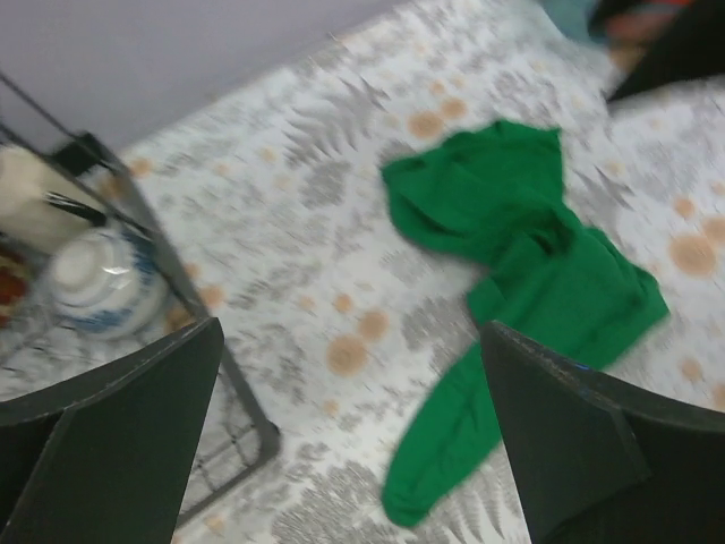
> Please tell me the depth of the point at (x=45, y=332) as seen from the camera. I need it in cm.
Roughly 46.6 centimetres from the viewpoint.
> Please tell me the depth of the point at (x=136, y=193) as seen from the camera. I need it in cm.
Roughly 49.3 centimetres from the viewpoint.
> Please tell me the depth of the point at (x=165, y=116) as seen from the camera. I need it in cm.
Roughly 56.9 centimetres from the viewpoint.
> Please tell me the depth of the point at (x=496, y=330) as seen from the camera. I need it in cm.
Roughly 13.6 centimetres from the viewpoint.
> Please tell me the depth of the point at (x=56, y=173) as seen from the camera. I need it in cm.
Roughly 43.6 centimetres from the viewpoint.
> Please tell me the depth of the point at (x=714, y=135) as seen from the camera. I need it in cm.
Roughly 49.2 centimetres from the viewpoint.
